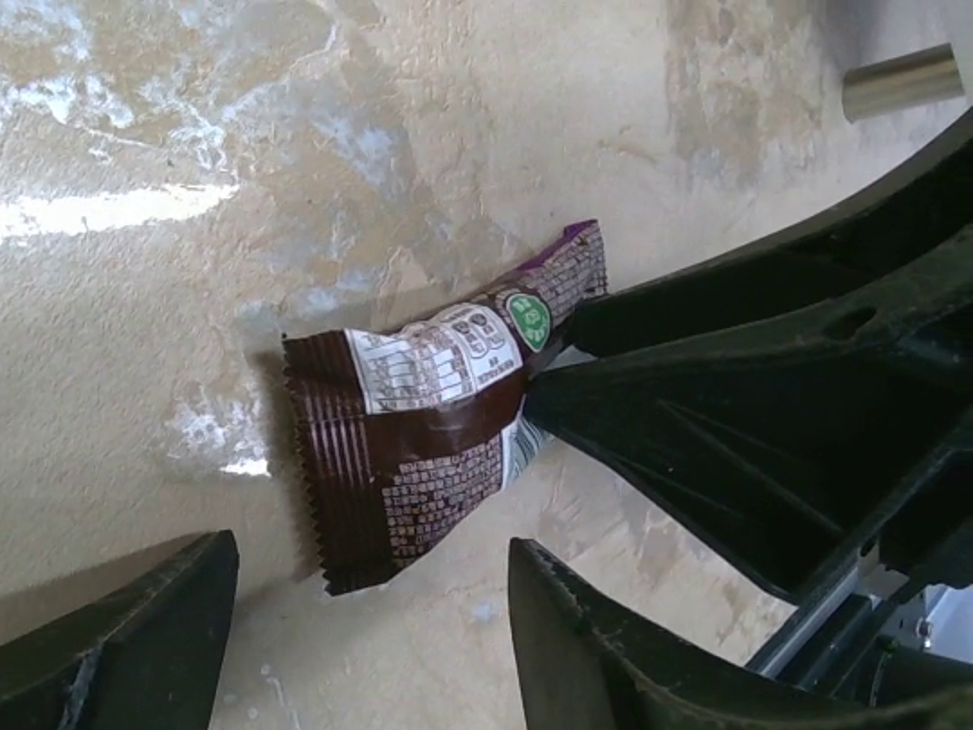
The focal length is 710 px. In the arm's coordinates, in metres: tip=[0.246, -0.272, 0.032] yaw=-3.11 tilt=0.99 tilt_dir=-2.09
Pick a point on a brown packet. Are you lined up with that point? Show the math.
Brown packet: pixel (415, 431)
Spot straight below the gripper: (336, 545)
Offset right in the image ~ 0.012 m
Offset up in the image ~ 0.026 m
Image right, in the arm's axes = (cos(yaw), sin(yaw)) = (cos(-3.11), sin(-3.11)) = (-1.000, -0.032)
Image up, in the arm's axes = (-sin(yaw), cos(yaw)) = (0.032, -1.000)
Move = offset right * image right + offset up * image up = 0.012 * (-1.000, -0.032) + 0.026 * (0.032, -1.000) = (-0.011, -0.026) m
Goal = tip + move = (0.246, -0.272) + (-0.011, -0.026) = (0.235, -0.298) m
Distance to move = sqrt((-0.011)**2 + (-0.026)**2) = 0.028 m
Lined up (within 0.02 m)? 0.028 >= 0.02, so no
